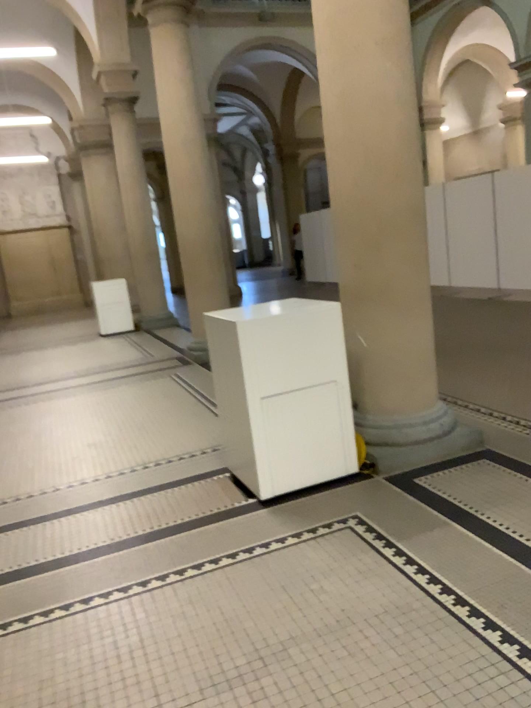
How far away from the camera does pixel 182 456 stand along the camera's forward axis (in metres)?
4.04

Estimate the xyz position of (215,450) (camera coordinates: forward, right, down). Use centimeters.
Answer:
(405, -35, 67)

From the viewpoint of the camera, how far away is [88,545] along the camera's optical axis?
2947mm

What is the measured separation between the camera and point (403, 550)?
99.3 inches

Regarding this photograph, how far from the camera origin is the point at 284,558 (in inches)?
102

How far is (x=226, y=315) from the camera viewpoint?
3.11 m

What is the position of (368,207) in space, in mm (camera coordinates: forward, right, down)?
(3273, 556, -794)

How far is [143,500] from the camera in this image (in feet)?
11.1

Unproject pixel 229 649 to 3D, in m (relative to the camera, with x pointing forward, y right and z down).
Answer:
(2.05, -0.13, 1.03)

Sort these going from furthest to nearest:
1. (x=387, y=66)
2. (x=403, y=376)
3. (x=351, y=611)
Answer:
(x=403, y=376), (x=387, y=66), (x=351, y=611)

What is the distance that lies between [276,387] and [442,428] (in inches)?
43.0

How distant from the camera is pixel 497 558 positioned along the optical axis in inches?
94.3

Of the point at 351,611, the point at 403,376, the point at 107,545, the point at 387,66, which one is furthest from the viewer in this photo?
the point at 403,376

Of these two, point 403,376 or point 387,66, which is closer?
point 387,66

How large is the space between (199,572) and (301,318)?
1.35 metres

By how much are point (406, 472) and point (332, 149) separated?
6.04 ft

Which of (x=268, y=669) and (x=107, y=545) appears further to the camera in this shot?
(x=107, y=545)

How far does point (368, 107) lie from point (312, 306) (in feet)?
3.59

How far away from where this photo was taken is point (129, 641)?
217cm

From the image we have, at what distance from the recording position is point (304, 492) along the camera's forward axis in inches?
128

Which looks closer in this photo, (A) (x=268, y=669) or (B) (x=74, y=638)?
(A) (x=268, y=669)

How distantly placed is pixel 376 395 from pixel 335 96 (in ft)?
5.51

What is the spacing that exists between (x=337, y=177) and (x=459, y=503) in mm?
1828
